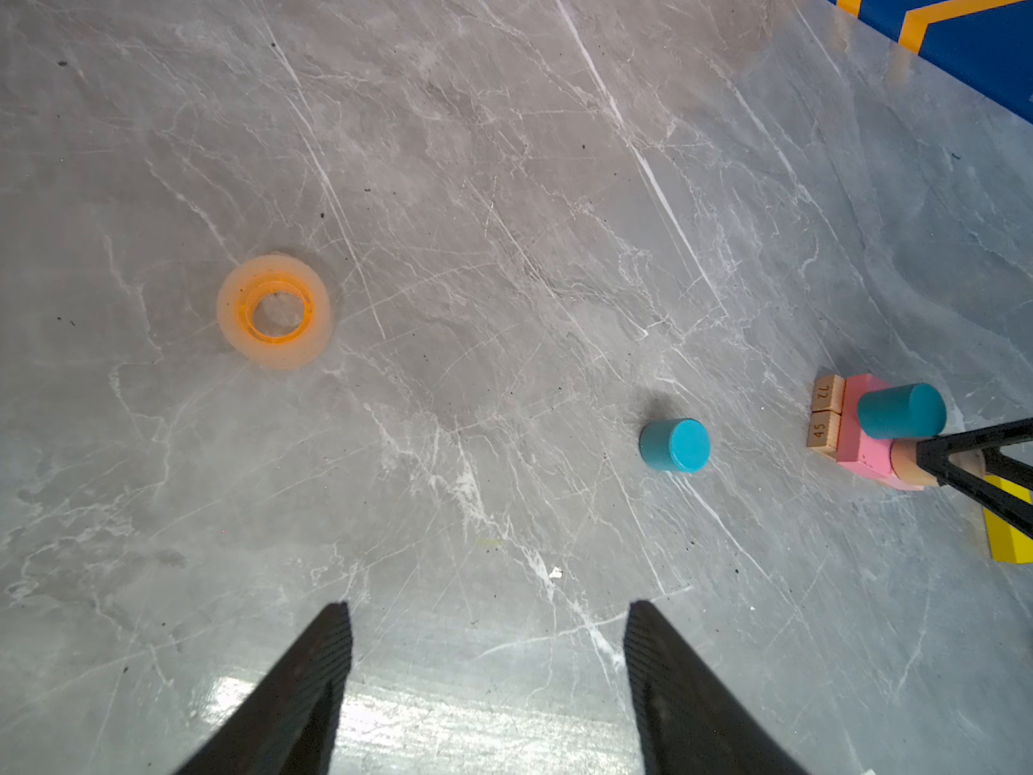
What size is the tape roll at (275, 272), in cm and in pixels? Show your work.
Real size ~ 5.1 cm
Edges: (243, 354), (309, 267)
Size in pixels = sqrt((309 - 243)**2 + (354 - 267)**2) = 109 px
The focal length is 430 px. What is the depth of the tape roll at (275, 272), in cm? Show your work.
Depth = focal length * real size / size in pixels = 430 * 5.1 / 109 = 20.1 cm
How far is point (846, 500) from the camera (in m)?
0.310
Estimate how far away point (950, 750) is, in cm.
29.8
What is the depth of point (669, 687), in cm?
7.4
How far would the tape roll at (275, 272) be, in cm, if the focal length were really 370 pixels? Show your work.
Depth = focal length * real size / size in pixels = 370 * 5.1 / 109 = 17.3 cm
